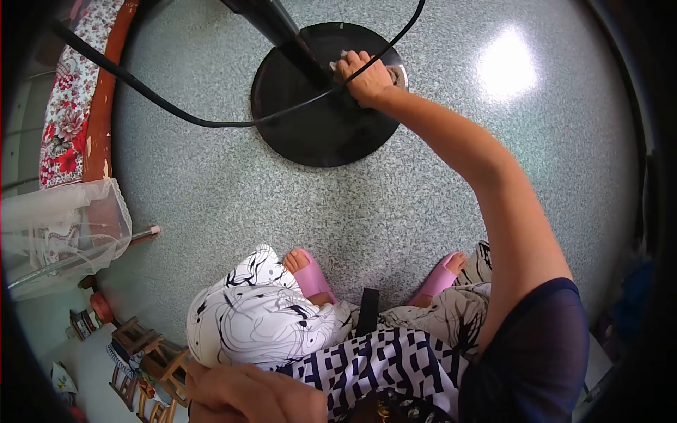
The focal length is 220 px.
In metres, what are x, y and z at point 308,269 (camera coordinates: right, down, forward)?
(-0.049, 0.154, 0.503)

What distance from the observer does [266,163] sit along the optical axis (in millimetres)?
517

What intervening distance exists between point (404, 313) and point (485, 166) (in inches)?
10.37

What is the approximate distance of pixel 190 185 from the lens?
23.26 inches

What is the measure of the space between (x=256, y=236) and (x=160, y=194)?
1.554 ft

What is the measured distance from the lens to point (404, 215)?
468 millimetres

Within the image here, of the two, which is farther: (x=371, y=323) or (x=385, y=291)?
(x=385, y=291)

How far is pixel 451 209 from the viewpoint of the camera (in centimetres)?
44.4

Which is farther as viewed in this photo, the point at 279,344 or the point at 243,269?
the point at 243,269

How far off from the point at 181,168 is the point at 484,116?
887 mm

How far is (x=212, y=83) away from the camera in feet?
1.695

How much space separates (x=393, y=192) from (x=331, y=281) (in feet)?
0.887

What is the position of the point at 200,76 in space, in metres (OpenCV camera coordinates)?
(-0.420, -0.418, 0.522)

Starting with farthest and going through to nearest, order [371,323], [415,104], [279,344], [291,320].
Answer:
[371,323]
[415,104]
[291,320]
[279,344]

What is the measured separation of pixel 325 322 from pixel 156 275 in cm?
97.7

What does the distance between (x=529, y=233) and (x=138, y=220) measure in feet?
3.966

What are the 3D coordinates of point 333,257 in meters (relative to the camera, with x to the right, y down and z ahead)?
(0.009, 0.129, 0.523)

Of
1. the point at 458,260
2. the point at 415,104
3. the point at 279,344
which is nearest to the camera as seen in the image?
the point at 279,344

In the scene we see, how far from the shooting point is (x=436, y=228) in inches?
18.09

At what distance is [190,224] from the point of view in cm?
61.9

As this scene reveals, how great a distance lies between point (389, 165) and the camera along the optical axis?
0.455m

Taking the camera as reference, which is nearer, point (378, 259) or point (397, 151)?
point (397, 151)

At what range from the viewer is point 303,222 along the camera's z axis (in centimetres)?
52.4
